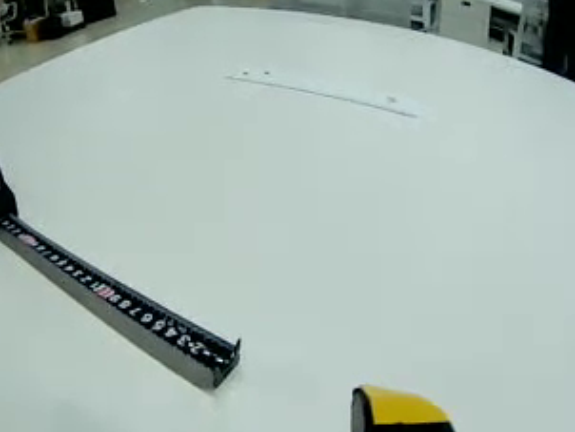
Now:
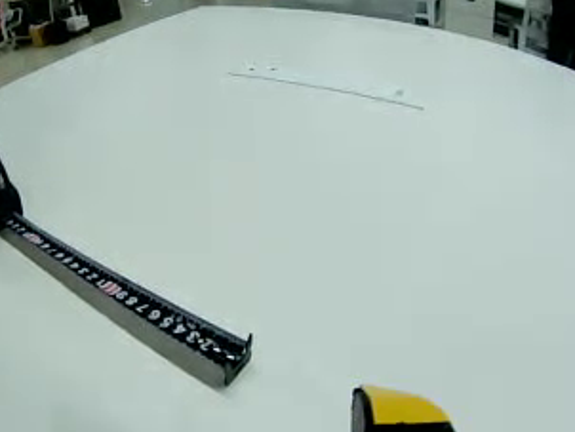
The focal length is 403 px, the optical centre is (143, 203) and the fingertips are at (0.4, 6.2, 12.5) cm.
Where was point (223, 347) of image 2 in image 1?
[213, 351]
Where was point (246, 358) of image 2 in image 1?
[235, 362]
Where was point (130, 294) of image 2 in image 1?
[123, 297]
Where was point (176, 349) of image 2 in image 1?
[167, 352]
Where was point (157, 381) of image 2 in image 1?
[148, 383]
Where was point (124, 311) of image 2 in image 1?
[117, 314]
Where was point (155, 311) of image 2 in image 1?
[147, 314]
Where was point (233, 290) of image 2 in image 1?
[222, 291]
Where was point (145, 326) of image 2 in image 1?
[138, 329]
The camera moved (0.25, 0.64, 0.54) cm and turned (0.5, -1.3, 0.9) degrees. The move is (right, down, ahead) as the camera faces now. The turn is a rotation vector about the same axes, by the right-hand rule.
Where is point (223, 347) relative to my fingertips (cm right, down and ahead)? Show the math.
Same point in image 1: (213, 351)
Lens distortion: small
Without the rotation = (213, 351) rotated by (-0.5, 1.3, -0.9) degrees = (225, 354)
Disparity in y = 354 - 347 = 7 px, too small to triangulate
Estimated depth ≈ 20.8 cm
Right of the camera ≈ 4.4 cm
Down from the camera ≈ 7.9 cm
Offset = (right, down, depth) - fingertips = (4.4, 7.9, 20.8) - (0.4, 6.2, 12.5) = (4.0, 1.7, 8.3) cm
Between the fingers? no
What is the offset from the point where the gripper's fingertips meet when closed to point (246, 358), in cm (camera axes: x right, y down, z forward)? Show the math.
Same point in image 1: (235, 362)
Lens distortion: too large to triangulate
Estimated depth ≈ 20.7 cm
Right of the camera ≈ 5.7 cm
Down from the camera ≈ 8.6 cm
Offset = (right, down, depth) - fingertips = (5.7, 8.6, 20.7) - (0.4, 6.2, 12.5) = (5.3, 2.4, 8.2) cm
Between the fingers? no
